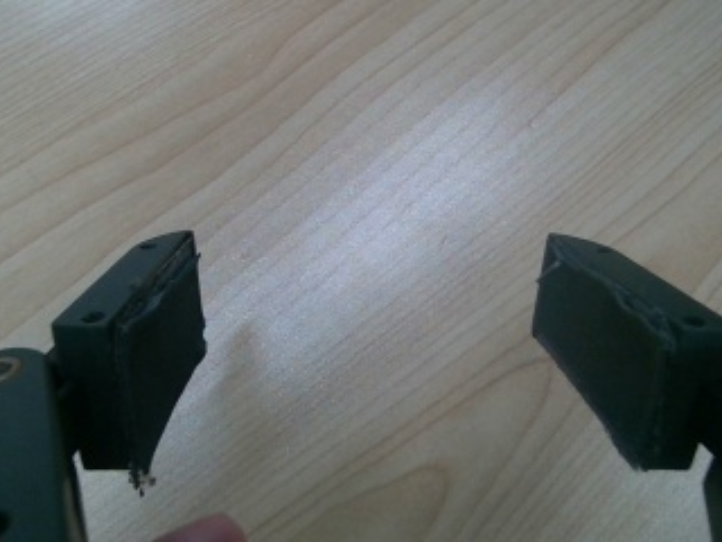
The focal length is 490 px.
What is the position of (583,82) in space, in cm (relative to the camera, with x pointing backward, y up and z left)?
(-16.4, 6.2, -7.3)

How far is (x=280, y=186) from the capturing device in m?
0.145

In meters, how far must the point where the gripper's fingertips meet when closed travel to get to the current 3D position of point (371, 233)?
0.035

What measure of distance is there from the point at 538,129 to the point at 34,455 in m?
0.153

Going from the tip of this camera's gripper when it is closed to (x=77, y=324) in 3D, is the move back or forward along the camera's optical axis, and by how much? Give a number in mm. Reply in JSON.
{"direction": "back", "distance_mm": 41}

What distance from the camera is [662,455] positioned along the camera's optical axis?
79 millimetres

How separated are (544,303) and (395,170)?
0.064m

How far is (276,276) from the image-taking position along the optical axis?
0.137 metres

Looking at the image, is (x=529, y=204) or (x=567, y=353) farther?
(x=529, y=204)

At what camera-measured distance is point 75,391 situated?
0.226ft

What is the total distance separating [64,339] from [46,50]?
0.443 ft

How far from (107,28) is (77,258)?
0.268 ft

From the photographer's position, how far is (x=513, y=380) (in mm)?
133

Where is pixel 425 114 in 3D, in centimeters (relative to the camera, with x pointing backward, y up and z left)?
(-15.6, 5.0, -2.0)

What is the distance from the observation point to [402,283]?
5.46 inches

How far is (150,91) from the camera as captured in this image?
0.153m

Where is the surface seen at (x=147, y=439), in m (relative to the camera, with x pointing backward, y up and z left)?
(-0.078, -0.027, 0.035)

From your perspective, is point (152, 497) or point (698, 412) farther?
point (152, 497)

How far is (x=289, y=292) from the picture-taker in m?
0.136

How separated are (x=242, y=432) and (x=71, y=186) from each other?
0.290 ft

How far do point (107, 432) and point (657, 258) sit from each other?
0.485 feet

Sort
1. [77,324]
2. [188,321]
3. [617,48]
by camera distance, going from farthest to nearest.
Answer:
[617,48] > [188,321] > [77,324]

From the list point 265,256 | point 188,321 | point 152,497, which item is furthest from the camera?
point 265,256

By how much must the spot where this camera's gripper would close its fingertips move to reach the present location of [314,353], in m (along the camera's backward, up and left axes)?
(-0.024, -0.027, 0.012)

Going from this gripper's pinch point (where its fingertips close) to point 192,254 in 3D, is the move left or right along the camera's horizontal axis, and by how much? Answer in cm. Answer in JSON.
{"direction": "left", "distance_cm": 3.4}

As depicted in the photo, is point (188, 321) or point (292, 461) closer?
point (188, 321)

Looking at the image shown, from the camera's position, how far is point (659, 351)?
74 millimetres
